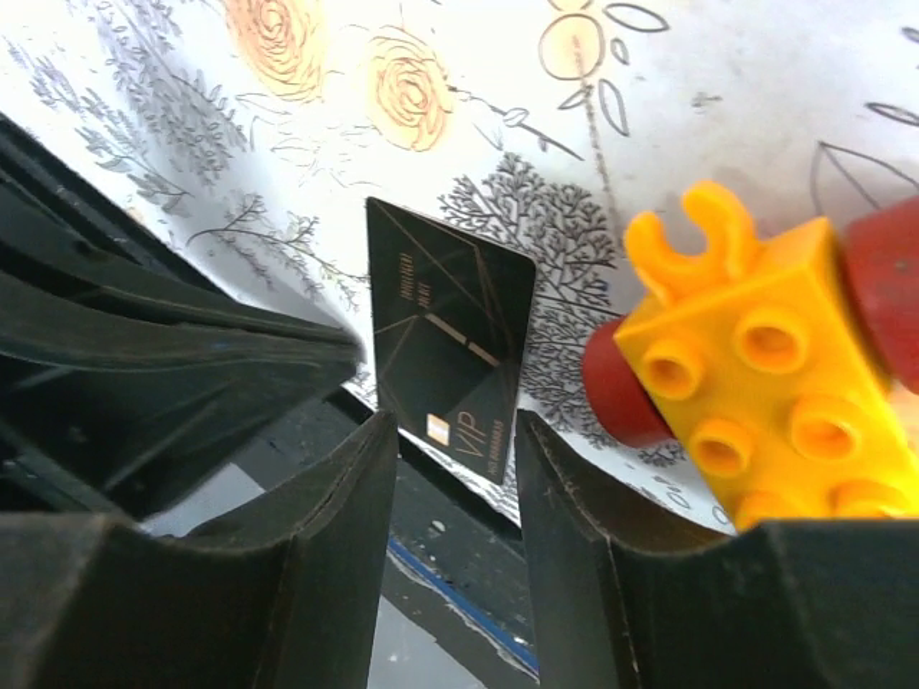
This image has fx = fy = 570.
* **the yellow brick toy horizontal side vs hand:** right
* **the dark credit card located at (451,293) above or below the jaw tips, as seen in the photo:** above
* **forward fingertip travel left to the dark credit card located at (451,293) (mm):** 29
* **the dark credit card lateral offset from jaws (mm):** left: 1
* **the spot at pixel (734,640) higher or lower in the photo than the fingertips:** lower
